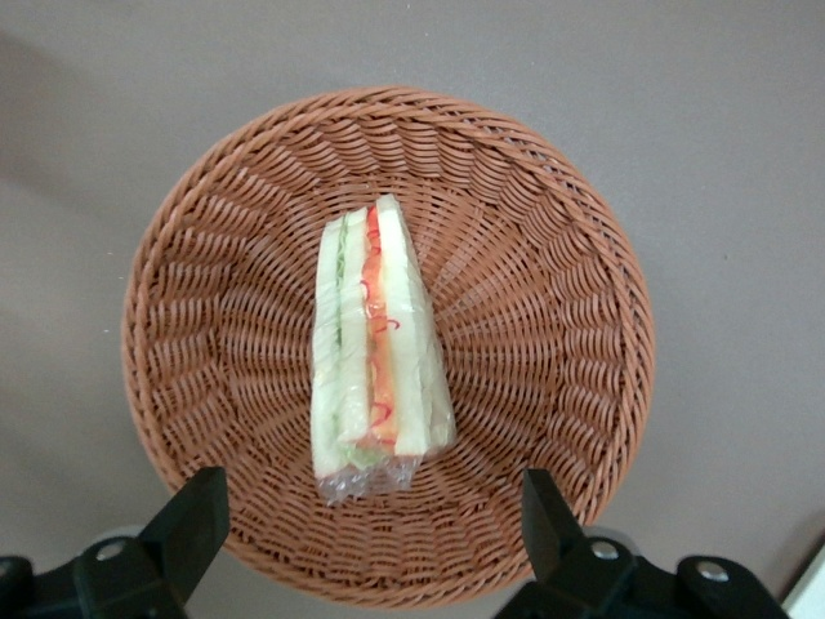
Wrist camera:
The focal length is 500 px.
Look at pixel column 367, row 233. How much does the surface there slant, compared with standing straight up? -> approximately 42°
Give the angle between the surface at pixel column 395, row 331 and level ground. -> approximately 41°
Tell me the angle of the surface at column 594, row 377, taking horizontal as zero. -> approximately 65°
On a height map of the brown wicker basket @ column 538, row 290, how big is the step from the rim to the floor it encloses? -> approximately 46 millimeters
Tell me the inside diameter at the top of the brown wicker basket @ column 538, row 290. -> approximately 275 millimeters
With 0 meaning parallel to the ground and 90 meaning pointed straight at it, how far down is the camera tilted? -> approximately 81°
